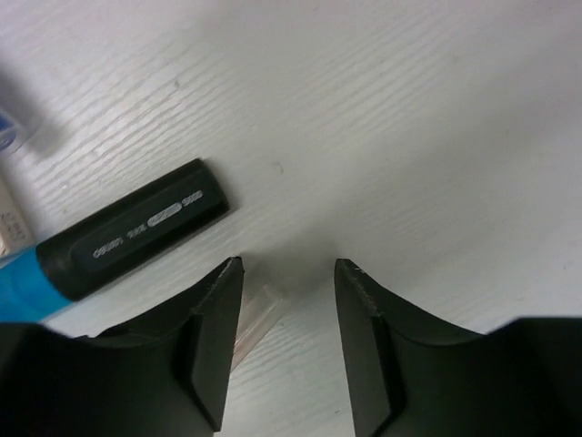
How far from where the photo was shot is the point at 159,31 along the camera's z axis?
0.134 metres

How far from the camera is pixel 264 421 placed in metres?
0.164

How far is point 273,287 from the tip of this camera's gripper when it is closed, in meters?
0.011

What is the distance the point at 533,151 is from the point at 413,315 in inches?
4.08

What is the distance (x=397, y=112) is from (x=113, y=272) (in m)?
0.126

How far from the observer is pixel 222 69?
0.449 ft

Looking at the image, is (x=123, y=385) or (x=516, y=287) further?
(x=516, y=287)

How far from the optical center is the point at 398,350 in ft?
0.208

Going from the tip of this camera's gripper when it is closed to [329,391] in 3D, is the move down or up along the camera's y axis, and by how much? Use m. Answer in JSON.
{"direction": "down", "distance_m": 0.058}

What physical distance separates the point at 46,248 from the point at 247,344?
0.089 metres

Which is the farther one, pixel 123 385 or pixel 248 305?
pixel 248 305

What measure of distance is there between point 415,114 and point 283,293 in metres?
0.091

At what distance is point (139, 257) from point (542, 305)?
17.2 cm

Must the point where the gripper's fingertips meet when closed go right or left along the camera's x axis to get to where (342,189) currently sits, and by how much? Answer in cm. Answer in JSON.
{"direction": "right", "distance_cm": 2.2}

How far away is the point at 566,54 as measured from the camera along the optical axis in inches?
5.41

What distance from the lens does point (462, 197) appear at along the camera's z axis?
0.147 metres

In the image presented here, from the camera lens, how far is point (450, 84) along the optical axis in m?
0.139

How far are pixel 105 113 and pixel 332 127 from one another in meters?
0.089

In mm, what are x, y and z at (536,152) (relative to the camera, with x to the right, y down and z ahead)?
(101, -26, 144)

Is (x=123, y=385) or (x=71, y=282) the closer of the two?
(x=123, y=385)

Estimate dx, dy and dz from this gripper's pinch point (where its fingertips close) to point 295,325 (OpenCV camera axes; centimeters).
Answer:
(0.3, 2.6, 0.7)

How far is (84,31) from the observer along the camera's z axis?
0.134 meters

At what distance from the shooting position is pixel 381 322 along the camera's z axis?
0.266 feet

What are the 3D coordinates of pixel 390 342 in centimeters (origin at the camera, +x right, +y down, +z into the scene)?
(2.0, 2.4, 7.0)

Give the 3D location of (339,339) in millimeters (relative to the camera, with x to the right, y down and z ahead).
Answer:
(23, 54, 157)
